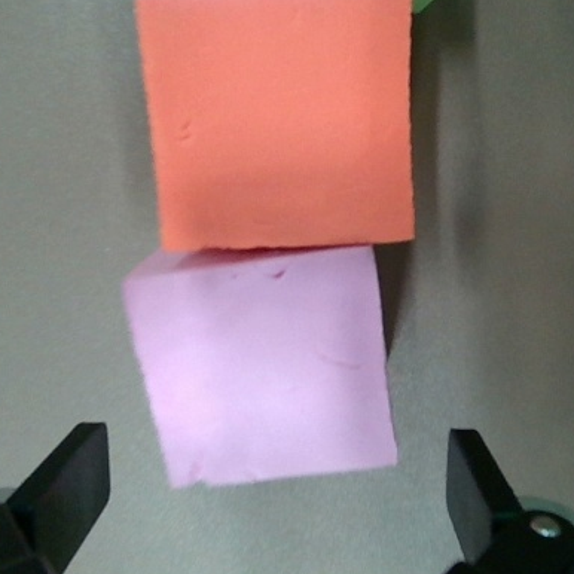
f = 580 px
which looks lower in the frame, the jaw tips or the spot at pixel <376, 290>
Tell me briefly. In the frame, the jaw tips appear lower than the spot at pixel <376, 290>.
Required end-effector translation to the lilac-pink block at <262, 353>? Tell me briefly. Should be 0.002 meters left, 0.037 meters up and 0.022 meters back.
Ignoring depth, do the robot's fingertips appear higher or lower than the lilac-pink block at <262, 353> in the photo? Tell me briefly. The robot's fingertips are lower in the photo.
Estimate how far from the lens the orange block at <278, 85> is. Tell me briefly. It's about 0.129 meters away.
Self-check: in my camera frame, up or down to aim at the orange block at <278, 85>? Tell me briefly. I'd say up.
